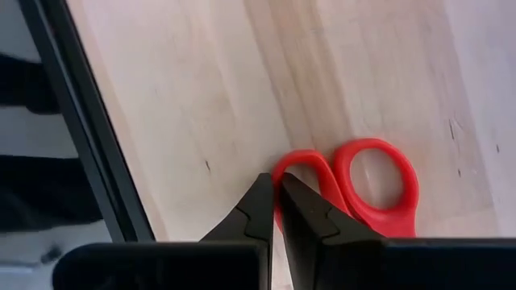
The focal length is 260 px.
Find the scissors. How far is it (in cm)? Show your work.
Pixel: (391, 221)
Endpoints: (287, 154), (418, 200)
Size in pixels = √((418 - 287)² + (200 - 154)²) = 139 px
True size ≈ 4.9 cm
Depth = focal length × true size / size in pixels = 260 × 4.9 / 139 = 9.2 cm
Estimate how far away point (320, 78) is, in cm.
8.6
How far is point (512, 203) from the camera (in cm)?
8.9
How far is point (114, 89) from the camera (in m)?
0.091
